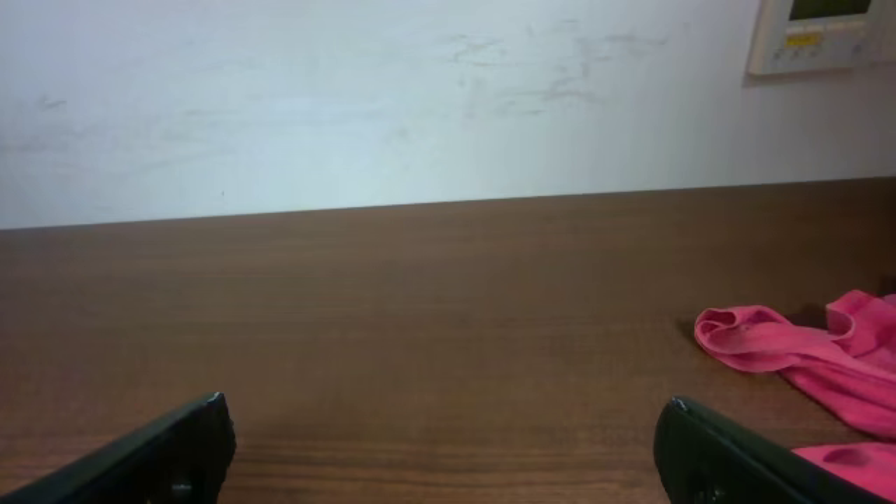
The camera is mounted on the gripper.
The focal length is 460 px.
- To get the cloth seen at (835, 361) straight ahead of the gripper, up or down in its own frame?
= down
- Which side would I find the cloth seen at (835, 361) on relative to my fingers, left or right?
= right
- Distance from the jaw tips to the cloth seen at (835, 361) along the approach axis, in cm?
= 15.9
